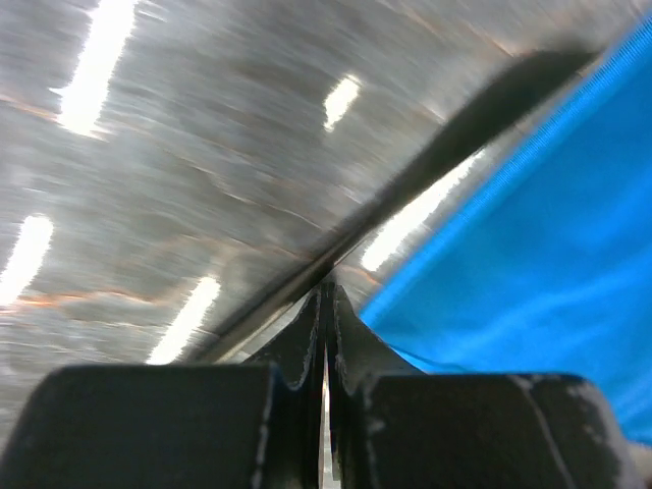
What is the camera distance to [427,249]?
0.487 feet

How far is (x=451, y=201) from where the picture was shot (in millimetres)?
137

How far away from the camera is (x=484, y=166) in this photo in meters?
0.131

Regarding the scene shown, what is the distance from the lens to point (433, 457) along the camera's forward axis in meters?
0.030

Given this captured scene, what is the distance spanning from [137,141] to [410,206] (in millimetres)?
85

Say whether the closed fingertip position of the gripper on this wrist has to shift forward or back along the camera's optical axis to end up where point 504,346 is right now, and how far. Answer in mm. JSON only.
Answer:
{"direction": "forward", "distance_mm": 49}

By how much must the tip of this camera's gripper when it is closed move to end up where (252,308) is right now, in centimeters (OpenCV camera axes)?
(-2.8, 0.5, 0.1)

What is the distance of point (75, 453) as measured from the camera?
0.098ft

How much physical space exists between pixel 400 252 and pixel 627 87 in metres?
0.088

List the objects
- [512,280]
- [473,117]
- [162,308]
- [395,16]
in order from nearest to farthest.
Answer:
[395,16] < [473,117] < [162,308] < [512,280]

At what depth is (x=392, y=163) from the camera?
0.407 feet

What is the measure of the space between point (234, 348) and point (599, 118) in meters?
0.155

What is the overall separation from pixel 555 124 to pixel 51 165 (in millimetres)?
148

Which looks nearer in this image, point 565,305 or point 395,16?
point 395,16

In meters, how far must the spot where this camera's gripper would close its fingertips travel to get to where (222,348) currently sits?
0.049

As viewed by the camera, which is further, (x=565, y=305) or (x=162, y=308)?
(x=565, y=305)

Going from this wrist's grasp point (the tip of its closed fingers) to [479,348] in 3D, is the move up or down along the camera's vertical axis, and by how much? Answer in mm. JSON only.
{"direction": "down", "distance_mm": 32}

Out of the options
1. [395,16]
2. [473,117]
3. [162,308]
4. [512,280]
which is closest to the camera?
[395,16]

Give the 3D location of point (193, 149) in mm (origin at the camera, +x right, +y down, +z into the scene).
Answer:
(-38, -27, 110)

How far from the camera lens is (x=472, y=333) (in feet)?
0.610

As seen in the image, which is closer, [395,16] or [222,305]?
[395,16]

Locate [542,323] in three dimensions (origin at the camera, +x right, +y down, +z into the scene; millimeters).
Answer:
(102, 37, 192)

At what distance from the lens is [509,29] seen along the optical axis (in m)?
0.106

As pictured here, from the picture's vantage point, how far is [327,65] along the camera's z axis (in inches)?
4.06

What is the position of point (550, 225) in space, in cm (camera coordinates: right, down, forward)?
(8.5, -0.8, 15.3)

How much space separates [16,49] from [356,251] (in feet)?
0.350

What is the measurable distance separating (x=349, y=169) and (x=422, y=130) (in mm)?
24
